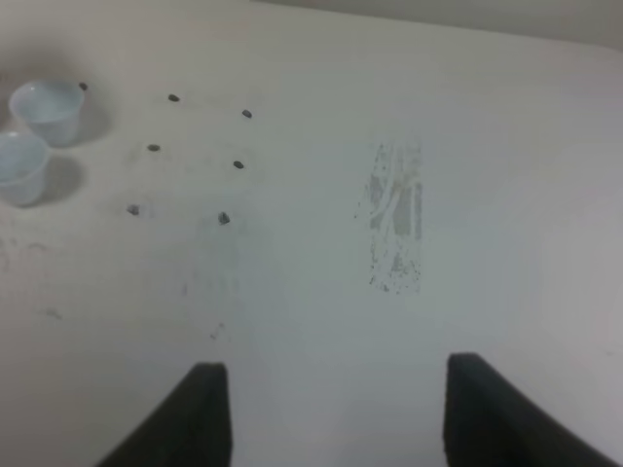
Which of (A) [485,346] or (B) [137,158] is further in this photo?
(B) [137,158]

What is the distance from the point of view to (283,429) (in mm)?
371

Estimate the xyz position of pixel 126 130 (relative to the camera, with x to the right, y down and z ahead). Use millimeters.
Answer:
(-167, -92, 531)

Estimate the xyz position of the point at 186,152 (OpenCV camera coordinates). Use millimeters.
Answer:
(-112, -72, 521)

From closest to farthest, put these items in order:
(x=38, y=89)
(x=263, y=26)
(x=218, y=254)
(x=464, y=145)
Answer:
(x=218, y=254), (x=38, y=89), (x=464, y=145), (x=263, y=26)

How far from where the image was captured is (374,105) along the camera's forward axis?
589 millimetres

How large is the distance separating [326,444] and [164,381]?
11.0 cm

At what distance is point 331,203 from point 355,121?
114 mm

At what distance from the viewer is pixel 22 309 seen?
0.407m

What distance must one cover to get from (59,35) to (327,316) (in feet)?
1.374

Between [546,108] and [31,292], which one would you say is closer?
[31,292]

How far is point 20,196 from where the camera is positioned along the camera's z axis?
457 mm

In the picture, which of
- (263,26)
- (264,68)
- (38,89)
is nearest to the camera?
(38,89)

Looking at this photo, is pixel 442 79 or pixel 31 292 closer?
pixel 31 292

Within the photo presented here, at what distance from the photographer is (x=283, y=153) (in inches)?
20.95

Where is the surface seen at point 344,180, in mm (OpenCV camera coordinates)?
(26, -47, 517)

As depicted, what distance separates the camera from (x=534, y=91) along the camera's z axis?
2.065 ft

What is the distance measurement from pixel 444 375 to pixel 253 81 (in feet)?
1.141

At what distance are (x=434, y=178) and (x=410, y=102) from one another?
107 mm

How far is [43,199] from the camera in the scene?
1.543 ft

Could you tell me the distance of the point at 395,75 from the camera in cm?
62.6

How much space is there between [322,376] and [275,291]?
74mm

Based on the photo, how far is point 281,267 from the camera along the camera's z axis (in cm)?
45.1
